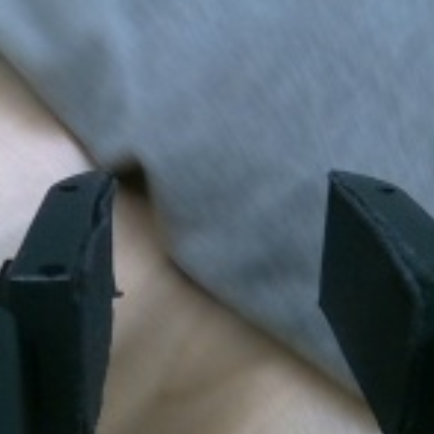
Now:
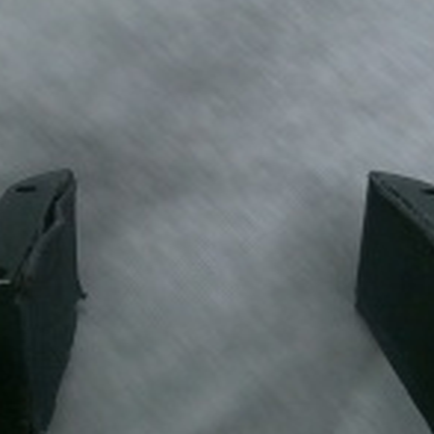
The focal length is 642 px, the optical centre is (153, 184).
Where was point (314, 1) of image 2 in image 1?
out of view
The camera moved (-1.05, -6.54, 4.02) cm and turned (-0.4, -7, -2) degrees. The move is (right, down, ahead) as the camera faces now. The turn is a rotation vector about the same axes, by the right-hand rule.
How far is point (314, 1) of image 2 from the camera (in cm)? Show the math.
In image 1: out of view, so can't triangulate
Estimated depth ≈ 10.9 cm
